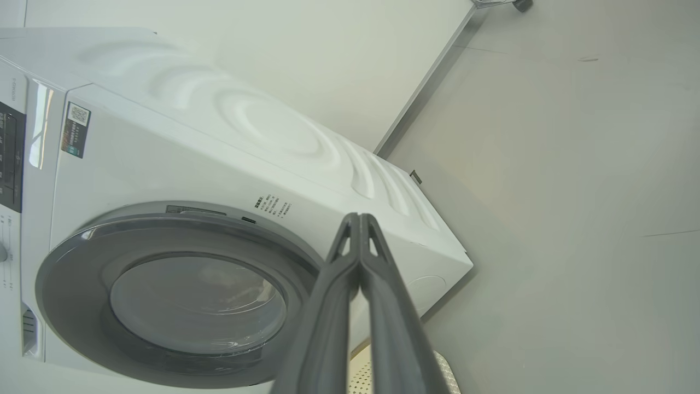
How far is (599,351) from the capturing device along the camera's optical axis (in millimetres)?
334

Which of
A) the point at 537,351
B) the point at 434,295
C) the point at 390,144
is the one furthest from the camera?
the point at 390,144

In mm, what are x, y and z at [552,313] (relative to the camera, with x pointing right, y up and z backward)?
(307, -177, -398)

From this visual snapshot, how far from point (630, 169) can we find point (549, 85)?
27.6cm

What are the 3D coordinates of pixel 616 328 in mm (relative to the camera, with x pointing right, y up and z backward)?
(343, -169, -329)

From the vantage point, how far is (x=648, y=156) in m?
0.375

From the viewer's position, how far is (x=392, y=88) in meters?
0.903

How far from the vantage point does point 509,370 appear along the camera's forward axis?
41.3cm

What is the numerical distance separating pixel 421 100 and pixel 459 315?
0.786m

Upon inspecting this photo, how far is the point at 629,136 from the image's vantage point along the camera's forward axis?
0.407m

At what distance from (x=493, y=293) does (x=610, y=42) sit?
0.533 m

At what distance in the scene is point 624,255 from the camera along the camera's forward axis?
35.4cm

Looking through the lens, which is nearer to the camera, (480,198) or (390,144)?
(480,198)

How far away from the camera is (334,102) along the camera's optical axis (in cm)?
89.4

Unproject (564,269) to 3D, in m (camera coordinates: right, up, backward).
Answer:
(0.334, -0.113, -0.410)

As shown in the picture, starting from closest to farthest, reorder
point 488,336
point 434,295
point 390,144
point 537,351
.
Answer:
point 537,351 → point 488,336 → point 434,295 → point 390,144

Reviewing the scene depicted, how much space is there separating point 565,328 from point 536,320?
0.040m

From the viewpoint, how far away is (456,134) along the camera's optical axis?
2.539ft

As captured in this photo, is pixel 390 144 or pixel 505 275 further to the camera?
pixel 390 144

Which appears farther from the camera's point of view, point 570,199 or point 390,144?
point 390,144

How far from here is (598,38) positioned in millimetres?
516

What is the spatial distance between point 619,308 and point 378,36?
32.90 inches

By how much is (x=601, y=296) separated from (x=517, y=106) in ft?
1.462
